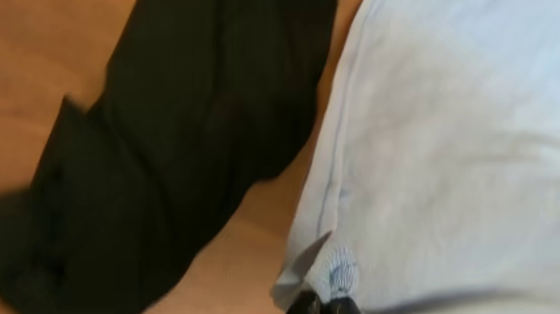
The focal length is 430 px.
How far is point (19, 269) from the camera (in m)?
0.355
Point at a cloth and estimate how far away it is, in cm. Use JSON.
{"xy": [526, 200], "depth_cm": 40.1}
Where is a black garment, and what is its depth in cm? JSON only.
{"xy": [195, 127], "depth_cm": 36.6}
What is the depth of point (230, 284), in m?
0.385
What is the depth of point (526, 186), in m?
0.402
